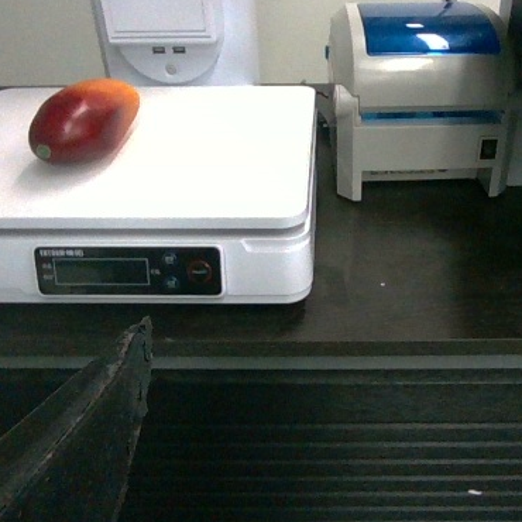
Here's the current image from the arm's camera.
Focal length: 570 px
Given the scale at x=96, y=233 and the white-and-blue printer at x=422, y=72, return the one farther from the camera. the white-and-blue printer
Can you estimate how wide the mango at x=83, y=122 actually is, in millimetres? 75 millimetres
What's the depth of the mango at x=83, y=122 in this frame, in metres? 0.420 metres
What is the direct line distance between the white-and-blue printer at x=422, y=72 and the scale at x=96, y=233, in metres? 0.307 metres
